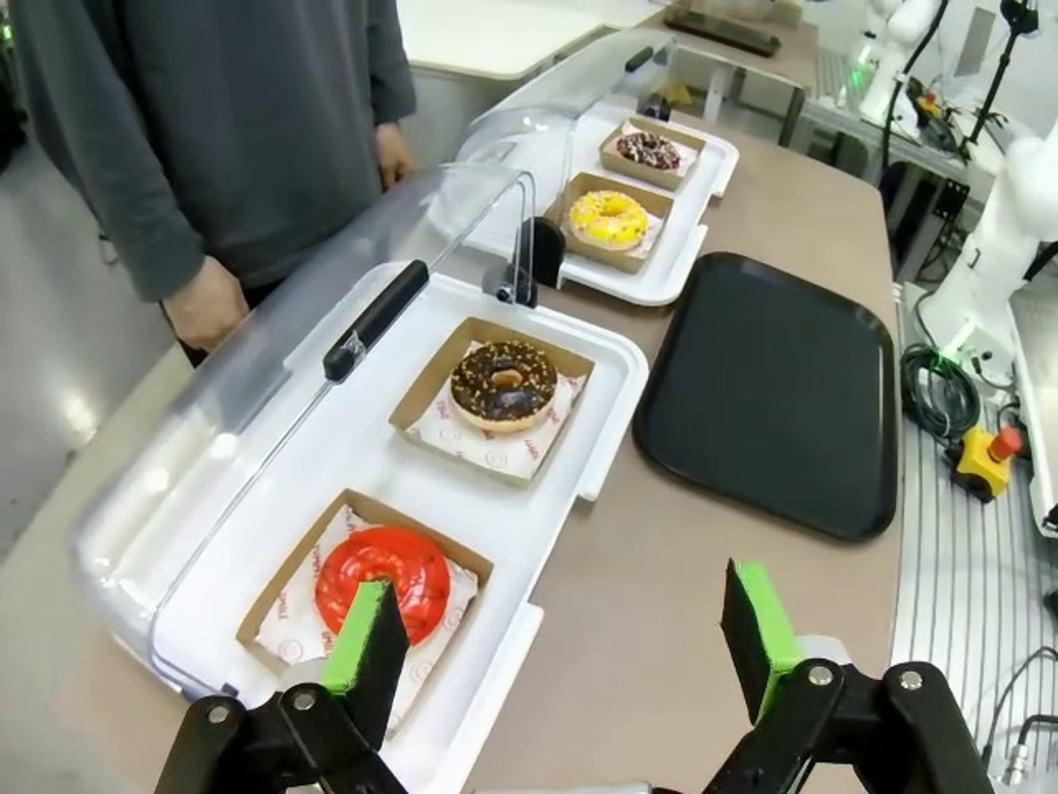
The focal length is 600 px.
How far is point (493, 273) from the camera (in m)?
0.579
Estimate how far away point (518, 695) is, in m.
0.384
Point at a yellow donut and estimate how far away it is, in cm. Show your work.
Pixel: (607, 219)
Edges: (571, 210), (645, 228)
Size in the image = √((645 - 571)² + (228 - 210)²) = 76 px
Actual size ≈ 9.1 cm
Distance from the camera = focal length · actual size / size in the image = 600 · 9.1 / 76 = 71.8 cm
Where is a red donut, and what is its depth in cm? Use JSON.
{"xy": [394, 554], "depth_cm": 40.4}
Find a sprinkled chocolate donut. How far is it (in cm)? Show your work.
Pixel: (505, 384)
Edges: (452, 387), (556, 387)
Size in the image = 556 - 452 = 104 px
Actual size ≈ 9.0 cm
Distance from the camera = focal length · actual size / size in the image = 600 · 9.0 / 104 = 51.9 cm
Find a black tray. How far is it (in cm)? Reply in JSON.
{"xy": [769, 404], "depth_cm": 56.5}
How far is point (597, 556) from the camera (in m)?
0.455
